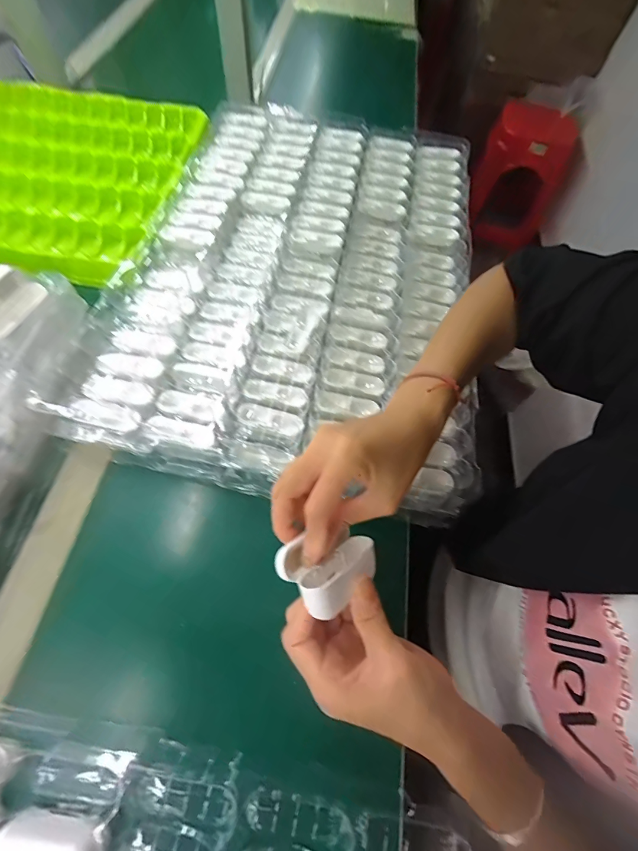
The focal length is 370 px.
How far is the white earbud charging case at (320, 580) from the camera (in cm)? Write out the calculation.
Opposite edges: (275, 570), (375, 570)
Actual span ≈ 6.8 cm
Span in pixels = 375 - 275 = 100 px
Depth = focal length · actual span / span in pixels = 370 · 6.8 / 100 = 25.2 cm
